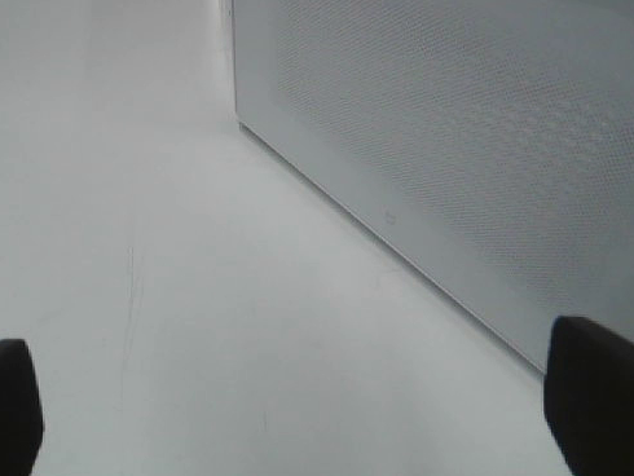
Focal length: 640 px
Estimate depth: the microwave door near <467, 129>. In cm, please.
34.6 centimetres
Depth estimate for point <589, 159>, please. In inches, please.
11.8 inches
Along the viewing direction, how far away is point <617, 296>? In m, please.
0.327 metres
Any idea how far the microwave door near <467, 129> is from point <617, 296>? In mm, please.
113 millimetres
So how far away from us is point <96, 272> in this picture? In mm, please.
445 millimetres
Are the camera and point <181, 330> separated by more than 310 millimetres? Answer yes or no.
yes
